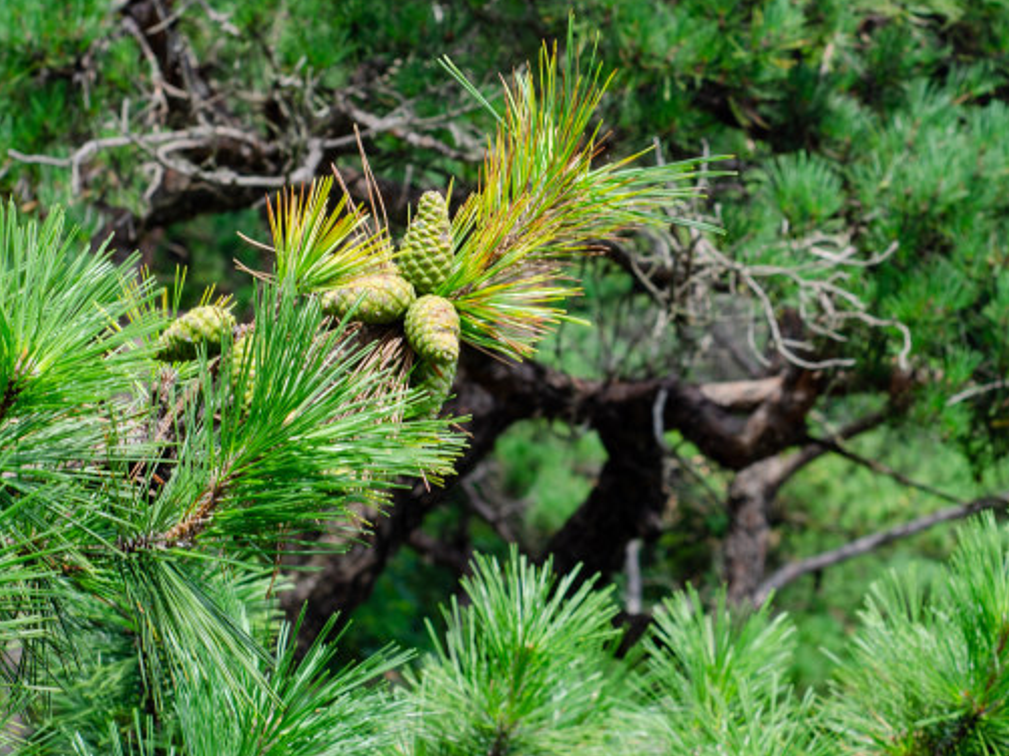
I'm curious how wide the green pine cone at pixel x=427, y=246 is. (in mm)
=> I'd estimate 30 millimeters.
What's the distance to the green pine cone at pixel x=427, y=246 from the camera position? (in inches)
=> About 33.7 inches from the camera.
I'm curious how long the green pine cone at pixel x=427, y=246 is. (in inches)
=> Roughly 2.4 inches at its longest.
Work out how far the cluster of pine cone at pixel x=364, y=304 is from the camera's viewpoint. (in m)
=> About 0.831 meters from the camera.
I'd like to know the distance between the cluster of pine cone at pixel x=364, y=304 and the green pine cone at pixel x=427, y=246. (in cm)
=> My estimate is 5.2 centimeters.
